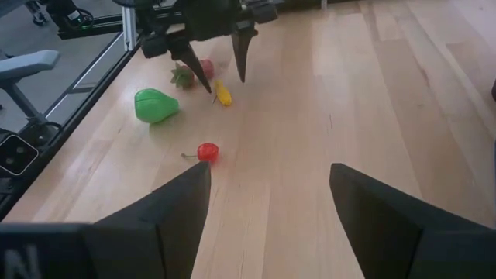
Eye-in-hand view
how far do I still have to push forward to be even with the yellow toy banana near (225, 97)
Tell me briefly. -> About 270 mm.
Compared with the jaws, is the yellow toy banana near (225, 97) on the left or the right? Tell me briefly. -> My answer: left.
